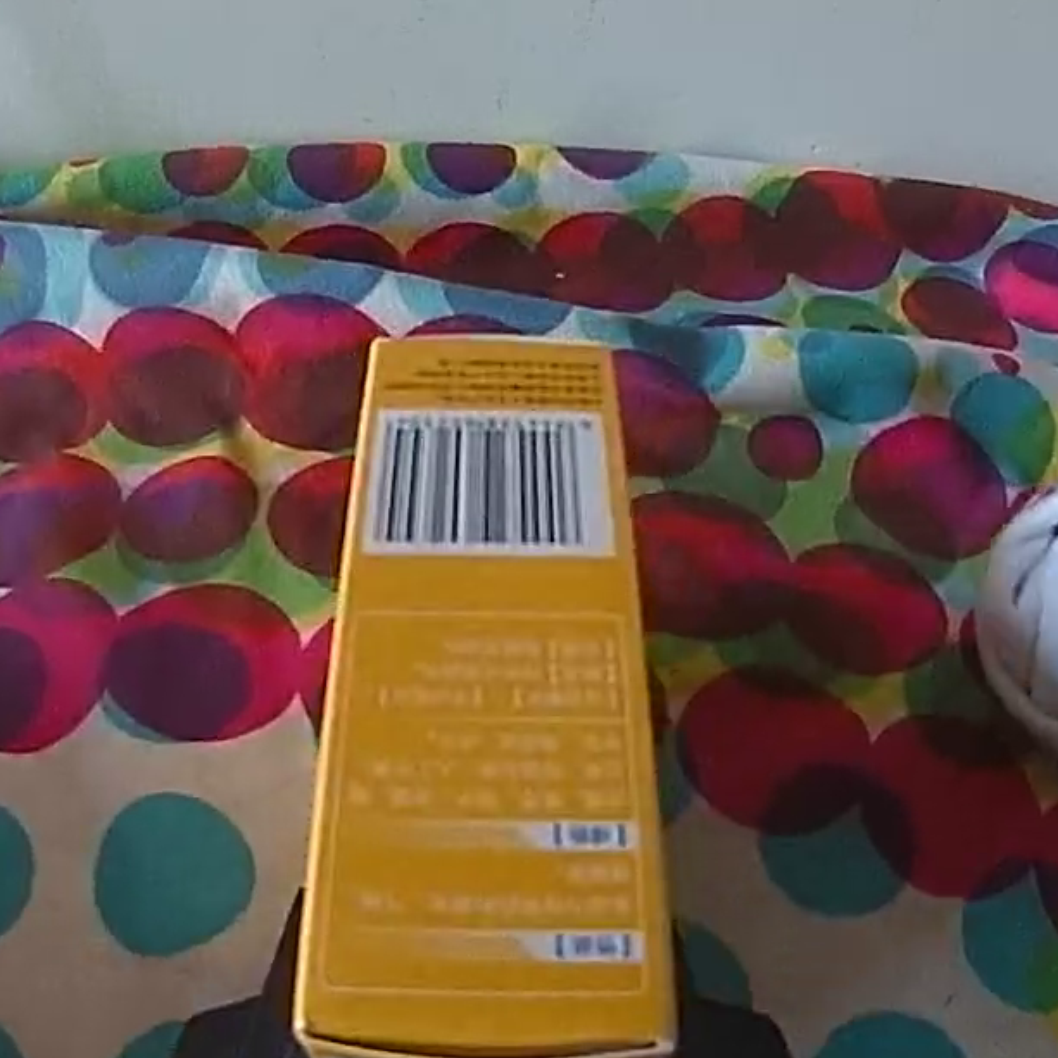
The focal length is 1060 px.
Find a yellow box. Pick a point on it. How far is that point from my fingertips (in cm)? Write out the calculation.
Where the fingertips would meet: at (472, 912), depth ≈ 13.1 cm
Yellow box: at (489, 967), depth ≈ 8.1 cm
Forward = object depth - fingertip depth = 8.1 - 13.1 = -5.0 cm
Right of the fingertips ≈ 0.1 cm
Down from the fingertips ≈ -0.9 cm
Distance = √(forward² + right² + down²) = √((-5.0)² + 0.1² + (-0.9)²) = 5.1 cm
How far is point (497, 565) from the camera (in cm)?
10.5
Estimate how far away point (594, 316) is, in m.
0.185
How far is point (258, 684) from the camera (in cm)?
16.4
